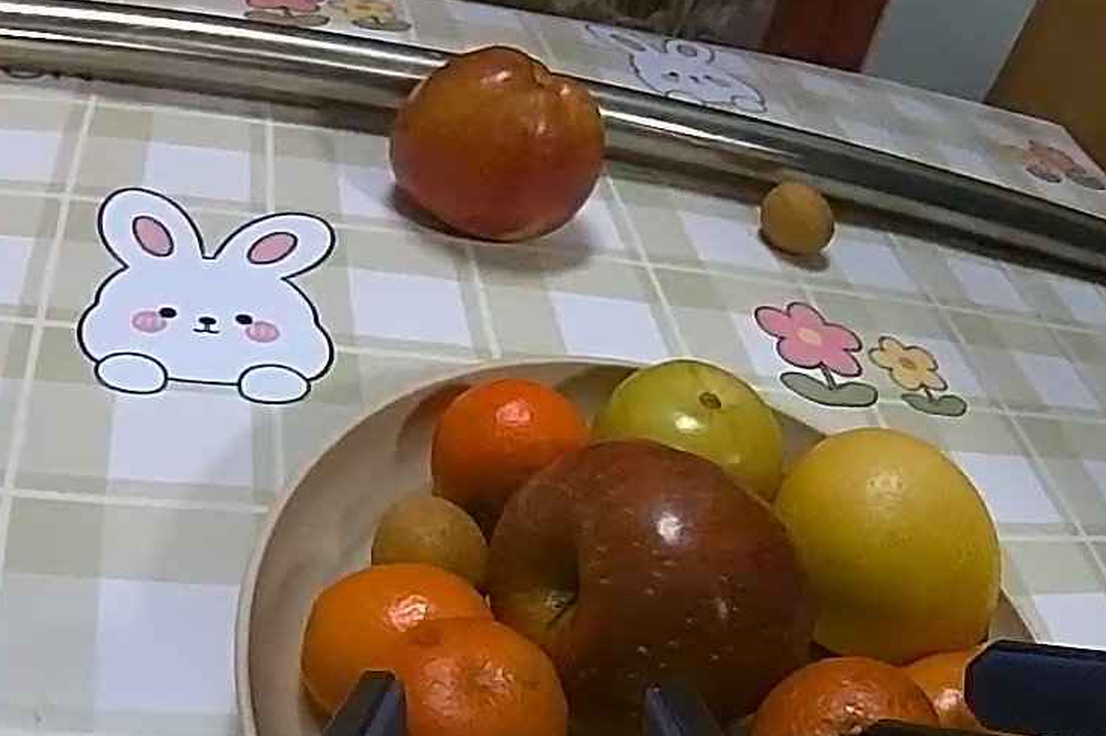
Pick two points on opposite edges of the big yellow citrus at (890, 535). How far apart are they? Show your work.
Actual size ≈ 5.6 cm
Edge pixels: (858, 429), (926, 656)
Size in pixels = √((926 − 858)² + (656 − 429)²) = 237 px
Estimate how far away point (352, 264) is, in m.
0.340
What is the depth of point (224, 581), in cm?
24.3
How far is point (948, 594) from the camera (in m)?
0.243
